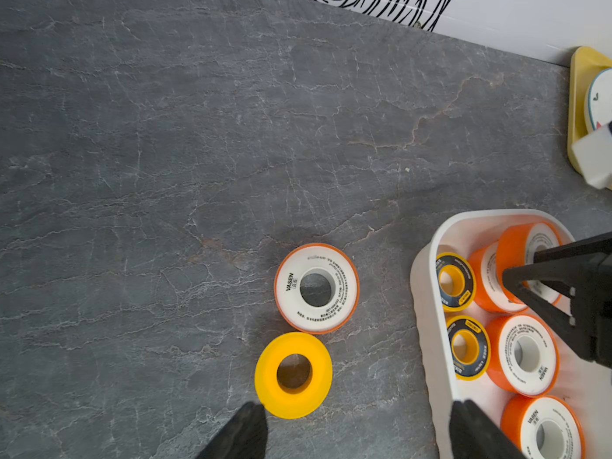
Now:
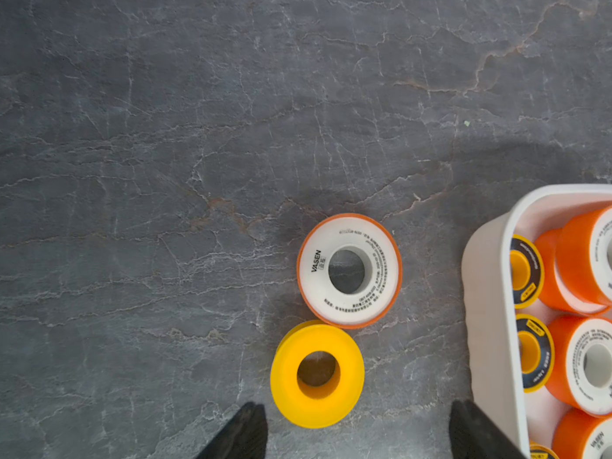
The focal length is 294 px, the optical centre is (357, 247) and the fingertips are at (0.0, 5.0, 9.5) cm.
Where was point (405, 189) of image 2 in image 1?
[361, 223]
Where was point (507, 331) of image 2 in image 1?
[439, 329]
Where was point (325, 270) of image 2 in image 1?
[297, 289]
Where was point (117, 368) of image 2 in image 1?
[125, 382]
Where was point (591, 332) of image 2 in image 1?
[518, 326]
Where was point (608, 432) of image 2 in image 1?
[541, 409]
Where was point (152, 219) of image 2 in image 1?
[156, 258]
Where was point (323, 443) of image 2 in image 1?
[302, 437]
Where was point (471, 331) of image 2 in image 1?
[421, 333]
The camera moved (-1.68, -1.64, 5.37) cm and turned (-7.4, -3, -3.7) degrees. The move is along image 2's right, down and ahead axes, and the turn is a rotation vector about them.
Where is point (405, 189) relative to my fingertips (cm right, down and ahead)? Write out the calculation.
Match in image 1: (361, 223)
Lens distortion: small
With the camera's turn undone = (361, 223) rotated by (7.4, 3, 3.7) degrees = (379, 185)
Shift in x = 379 − 405 = -26 px
Pixels from centre = 379 − 357 = 22 px
Depth = (focal length × move right − pixels from centre × move ahead) ÷ shift = (294 × (-1.68) − 22 × 5.37) ÷ (-26) = (-493.92 − 118.14) ÷ (-26) = -612.06 ÷ (-26) = 23.5 cm
Right of the camera ≈ 3.8 cm
Down from the camera ≈ -4.3 cm
From the fingertips = (right, down, depth) − fingertips = (3.8, -4.3, 23.5) − (0.0, 5.0, 9.5) = (3.8, -9.3, 14.0) cm
Between the fingers? no
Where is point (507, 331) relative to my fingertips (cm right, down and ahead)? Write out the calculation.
Match in image 1: (439, 329)
Lens distortion: small
With the camera's turn undone = (439, 329) rotated by (7.4, 3, 3.7) degrees = (449, 296)
Shift in x = 449 − 507 = -58 px
Pixels from centre = 449 − 357 = 92 px
Depth = (focal length × move right − pixels from centre × move ahead) ÷ shift = (294 × (-1.68) − 92 × 5.37) ÷ (-58) = (-493.92 − 494.04) ÷ (-58) = -987.96 ÷ (-58) = 17.0 cm
Right of the camera ≈ 8.7 cm
Down from the camera ≈ 4.6 cm
From the fingertips = (right, down, depth) − fingertips = (8.7, 4.6, 17.0) − (0.0, 5.0, 9.5) = (8.7, -0.4, 7.5) cm
Between the fingers? no
